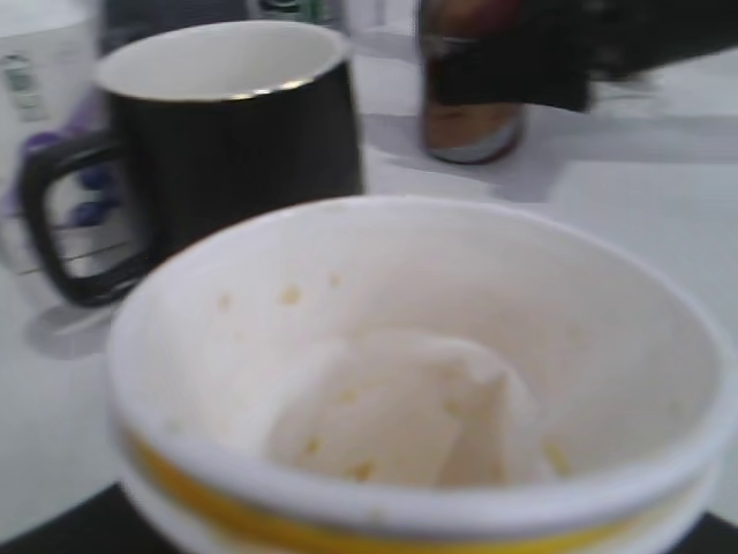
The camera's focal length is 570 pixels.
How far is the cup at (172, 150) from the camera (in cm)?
16.3
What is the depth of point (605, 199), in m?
0.253
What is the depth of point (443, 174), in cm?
28.0
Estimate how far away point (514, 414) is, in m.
0.090
